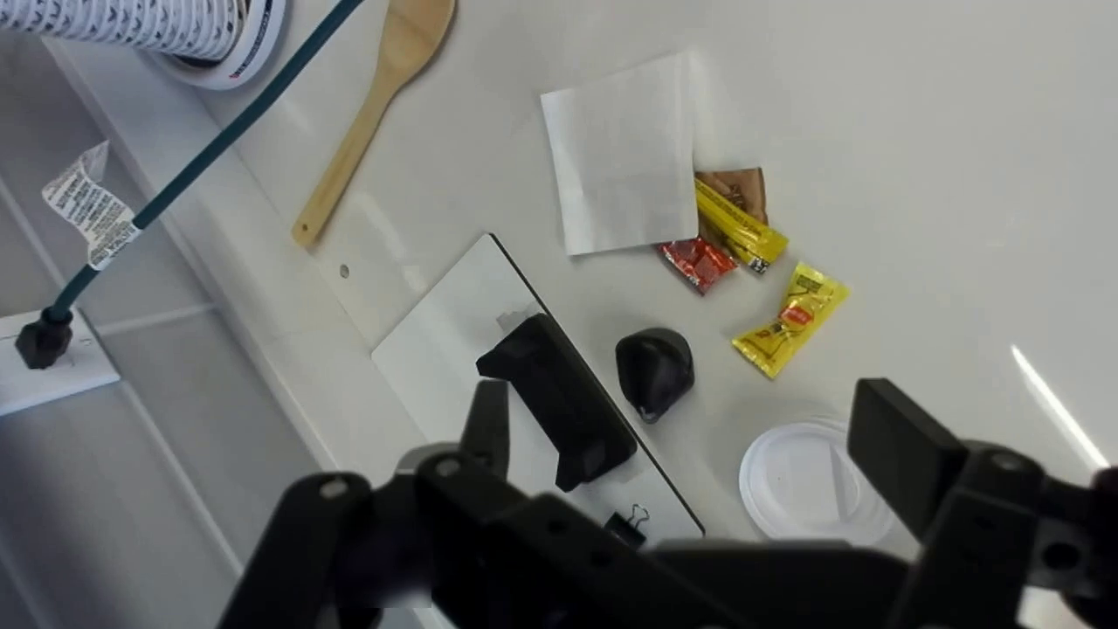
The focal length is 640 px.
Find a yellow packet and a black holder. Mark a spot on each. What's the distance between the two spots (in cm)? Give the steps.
Yellow packet: pixel (790, 319), depth ~ 42.0 cm
Black holder: pixel (564, 402), depth ~ 50.9 cm
Difference across the image ~ 16.2 cm
Depth difference = 50.9 - 42.0 = 8.9 cm
Straight-line distance = sqrt(difference across the image**2 + depth difference**2) = sqrt(16.2**2 + 8.9**2) = 18.5 cm
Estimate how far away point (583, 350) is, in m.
0.513
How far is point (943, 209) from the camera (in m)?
0.369
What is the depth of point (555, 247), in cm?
50.3
